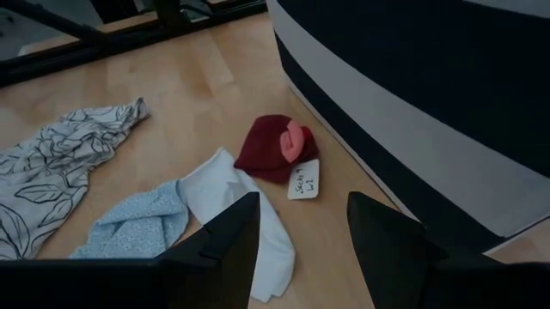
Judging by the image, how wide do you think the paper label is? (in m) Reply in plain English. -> roughly 0.033 meters
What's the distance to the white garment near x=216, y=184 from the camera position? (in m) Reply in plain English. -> Around 0.334 meters.
